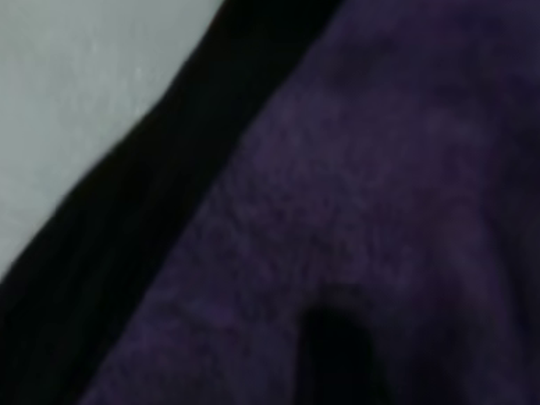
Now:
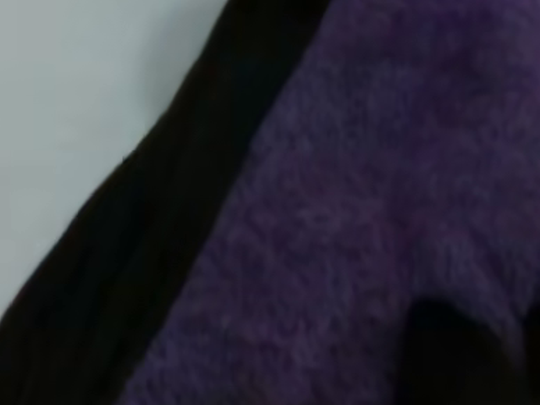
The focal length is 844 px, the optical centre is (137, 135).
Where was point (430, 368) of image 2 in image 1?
on the gripper
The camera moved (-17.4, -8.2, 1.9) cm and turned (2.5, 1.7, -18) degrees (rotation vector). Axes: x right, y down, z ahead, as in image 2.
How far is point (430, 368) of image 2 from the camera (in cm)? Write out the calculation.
Same point in image 1: it moves with the camera, so can't triangulate
Depth ≈ 10.4 cm
